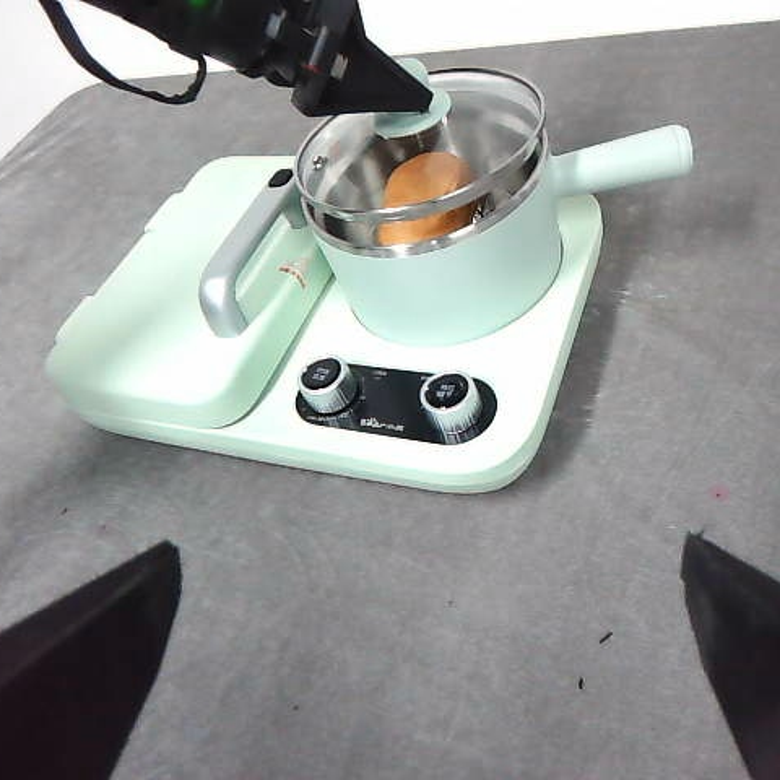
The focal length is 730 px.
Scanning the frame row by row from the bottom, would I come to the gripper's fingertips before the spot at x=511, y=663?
No

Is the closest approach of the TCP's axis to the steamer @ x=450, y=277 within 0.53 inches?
No

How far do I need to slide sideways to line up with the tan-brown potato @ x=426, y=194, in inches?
0.1 inches left

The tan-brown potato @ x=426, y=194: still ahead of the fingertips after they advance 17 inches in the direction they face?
No

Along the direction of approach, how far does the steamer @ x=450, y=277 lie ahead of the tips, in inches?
About 12.5 inches

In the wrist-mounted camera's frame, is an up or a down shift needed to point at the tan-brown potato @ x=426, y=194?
Up

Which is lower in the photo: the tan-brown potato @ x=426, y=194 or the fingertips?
The fingertips

